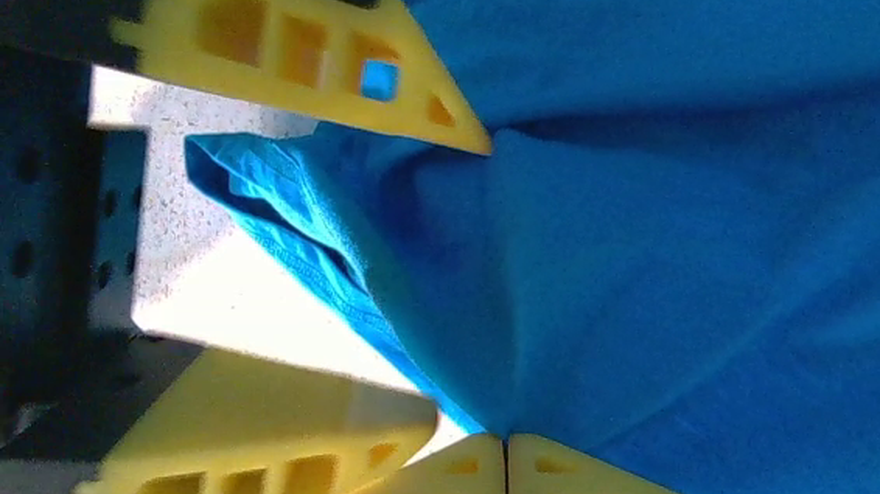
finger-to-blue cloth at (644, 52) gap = 16.3 cm
